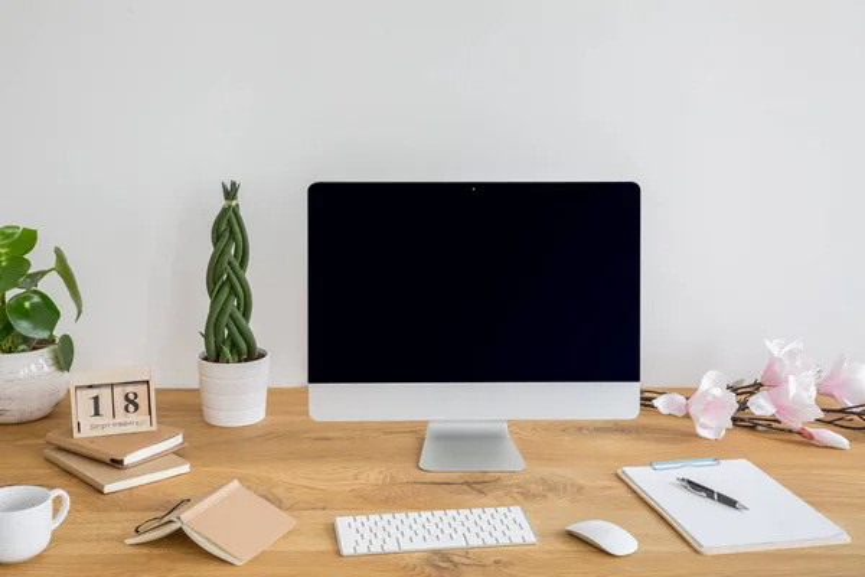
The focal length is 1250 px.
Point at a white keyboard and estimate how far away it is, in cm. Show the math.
Location: (433, 531)
Edges: (336, 535), (531, 527)
Size in the image = √((531 - 336)² + (535 - 527)²) = 195 px
Real size ≈ 29.9 cm
Distance from the camera = focal length × real size / size in the image = 1250 × 29.9 / 195 = 191.7 cm
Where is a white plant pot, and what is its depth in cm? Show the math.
Location: (234, 391)
Edges: (203, 408), (268, 371)
Size in the image = √((268 - 203)² + (408 - 371)²) = 75 px
Real size ≈ 14.2 cm
Distance from the camera = focal length × real size / size in the image = 1250 × 14.2 / 75 = 236.7 cm
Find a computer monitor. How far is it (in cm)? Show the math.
Location: (473, 309)
Edges: (309, 312), (637, 309)
Size in the image = √((637 - 309)² + (312 - 309)²) = 328 px
Real size ≈ 57.8 cm
Distance from the camera = focal length × real size / size in the image = 1250 × 57.8 / 328 = 220.3 cm
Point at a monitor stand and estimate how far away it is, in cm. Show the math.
Location: (470, 447)
Edges: (424, 445), (518, 450)
Size in the image = √((518 - 424)² + (450 - 445)²) = 94 px
Real size ≈ 16.8 cm
Distance from the camera = focal length × real size / size in the image = 1250 × 16.8 / 94 = 223.4 cm
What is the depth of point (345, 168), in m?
2.546
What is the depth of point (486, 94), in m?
2.528
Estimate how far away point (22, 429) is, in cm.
234.0
